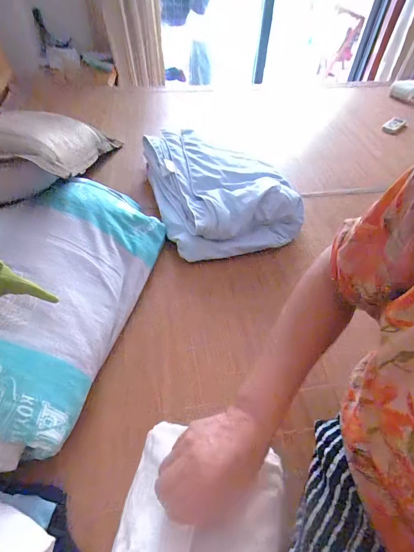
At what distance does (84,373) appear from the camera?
1.586 feet

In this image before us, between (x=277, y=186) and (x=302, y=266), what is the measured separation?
207mm

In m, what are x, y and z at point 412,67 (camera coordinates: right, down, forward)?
(1.257, -1.276, 1.857)

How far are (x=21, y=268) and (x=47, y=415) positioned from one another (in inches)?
9.28

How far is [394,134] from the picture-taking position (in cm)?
126.5

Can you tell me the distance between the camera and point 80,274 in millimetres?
570

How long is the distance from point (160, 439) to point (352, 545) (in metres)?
0.241

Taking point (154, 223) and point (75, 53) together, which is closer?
point (154, 223)

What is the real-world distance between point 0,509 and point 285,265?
67.0 centimetres

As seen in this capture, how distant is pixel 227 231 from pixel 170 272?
6.46 inches

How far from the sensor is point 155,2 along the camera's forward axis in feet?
4.672

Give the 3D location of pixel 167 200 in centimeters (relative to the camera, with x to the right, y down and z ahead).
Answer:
(-10.4, -20.0, 81.0)

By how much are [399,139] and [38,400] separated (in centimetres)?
154.1

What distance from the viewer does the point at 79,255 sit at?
22.97 inches

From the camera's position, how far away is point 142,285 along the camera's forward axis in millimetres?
668

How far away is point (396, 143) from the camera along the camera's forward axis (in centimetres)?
129.1

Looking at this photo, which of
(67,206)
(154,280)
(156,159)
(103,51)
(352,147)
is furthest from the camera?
(103,51)

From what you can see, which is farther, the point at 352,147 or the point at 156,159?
the point at 352,147

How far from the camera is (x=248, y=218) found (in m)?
0.724

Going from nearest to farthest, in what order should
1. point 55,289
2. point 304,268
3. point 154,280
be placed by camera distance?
1. point 55,289
2. point 154,280
3. point 304,268

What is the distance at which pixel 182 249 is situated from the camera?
0.718 metres

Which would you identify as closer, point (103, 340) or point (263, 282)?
point (103, 340)

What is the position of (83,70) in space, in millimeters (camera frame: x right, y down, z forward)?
(-542, -903, 1347)
